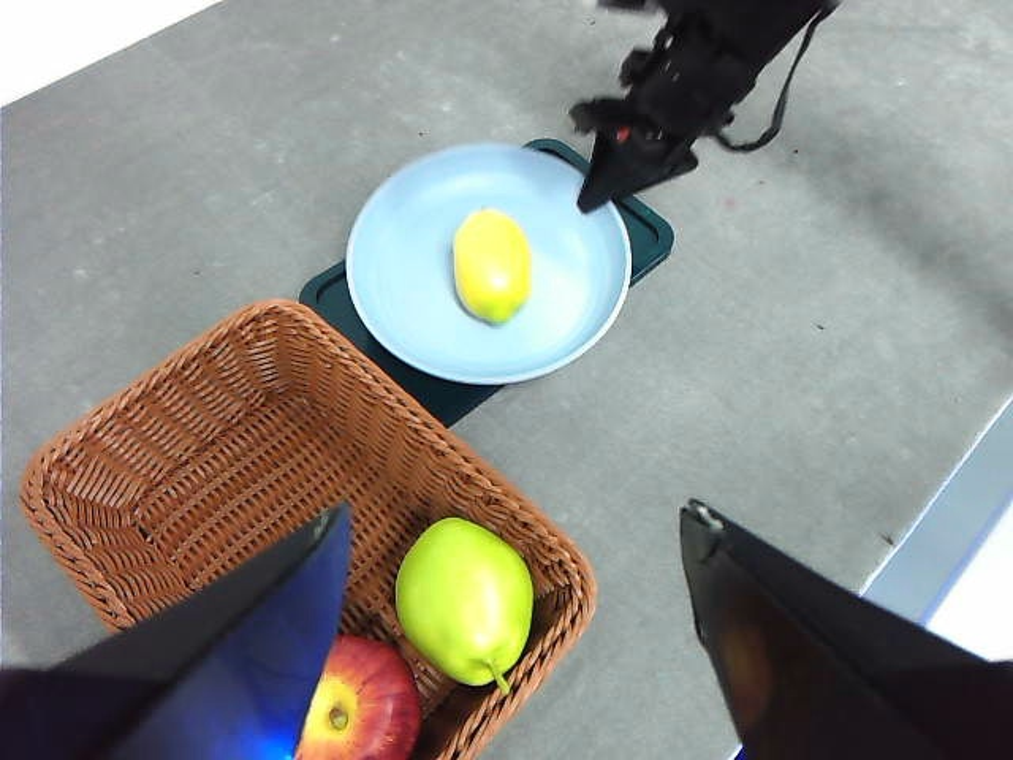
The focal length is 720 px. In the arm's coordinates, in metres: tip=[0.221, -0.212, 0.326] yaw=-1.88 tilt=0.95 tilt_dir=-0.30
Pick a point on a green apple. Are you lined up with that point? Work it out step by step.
Green apple: pixel (466, 589)
Spot straight below the gripper: (527, 750)
Offset right in the picture: about -0.029 m
Offset up in the picture: about 0.061 m
Picture right, in the arm's axes = (cos(yaw), sin(yaw)) = (cos(-1.88), sin(-1.88)) = (-0.304, -0.953)
Picture up, in the arm's axes = (-sin(yaw), cos(yaw)) = (0.953, -0.304)
Move = offset right * picture right + offset up * picture up = -0.029 * (-0.304, -0.953) + 0.061 * (0.953, -0.304) = (0.067, 0.009) m
Target = tip + move = (0.221, -0.212) + (0.067, 0.009) = (0.288, -0.203) m
Length of the move = sqrt(0.067^2 + 0.009^2) = 0.068 m
Lined up (within 0.02 m)? 0.068 >= 0.02, so no
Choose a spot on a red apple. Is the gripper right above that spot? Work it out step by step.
Red apple: pixel (364, 713)
Spot straight below the gripper: (527, 750)
Offset right in the picture: about -0.076 m
Offset up in the picture: about 0.007 m
Picture right, in the arm's axes = (cos(yaw), sin(yaw)) = (cos(-1.88), sin(-1.88)) = (-0.304, -0.953)
Picture up, in the arm's axes = (-sin(yaw), cos(yaw)) = (0.953, -0.304)
Move = offset right * picture right + offset up * picture up = -0.076 * (-0.304, -0.953) + 0.007 * (0.953, -0.304) = (0.030, 0.070) m
Target = tip + move = (0.221, -0.212) + (0.030, 0.070) = (0.251, -0.142) m
Length of the move = sqrt(0.030^2 + 0.070^2) = 0.076 m
Lined up (within 0.02 m)? 0.076 >= 0.02, so no
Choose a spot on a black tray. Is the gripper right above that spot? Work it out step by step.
Black tray: pixel (448, 399)
Spot straight below the gripper: (527, 750)
Offset right in the picture: about -0.054 m
Offset up in the picture: about 0.217 m
Picture right, in the arm's axes = (cos(yaw), sin(yaw)) = (cos(-1.88), sin(-1.88)) = (-0.304, -0.953)
Picture up, in the arm's axes = (-sin(yaw), cos(yaw)) = (0.953, -0.304)
Move = offset right * picture right + offset up * picture up = -0.054 * (-0.304, -0.953) + 0.217 * (0.953, -0.304) = (0.223, -0.015) m
Target = tip + move = (0.221, -0.212) + (0.223, -0.015) = (0.444, -0.227) m
Length of the move = sqrt(0.223^2 + (-0.015)^2) = 0.224 m
Lined up (within 0.02 m)? 0.224 >= 0.02, so no
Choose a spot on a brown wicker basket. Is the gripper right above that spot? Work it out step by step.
Brown wicker basket: pixel (265, 423)
Spot straight below the gripper: (527, 750)
Offset right in the picture: about -0.176 m
Offset up in the picture: about 0.195 m
Picture right, in the arm's axes = (cos(yaw), sin(yaw)) = (cos(-1.88), sin(-1.88)) = (-0.304, -0.953)
Picture up, in the arm's axes = (-sin(yaw), cos(yaw)) = (0.953, -0.304)
Move = offset right * picture right + offset up * picture up = -0.176 * (-0.304, -0.953) + 0.195 * (0.953, -0.304) = (0.239, 0.108) m
Target = tip + move = (0.221, -0.212) + (0.239, 0.108) = (0.460, -0.104) m
Length of the move = sqrt(0.239^2 + 0.108^2) = 0.262 m
Lined up (within 0.02 m)? 0.262 >= 0.02, so no
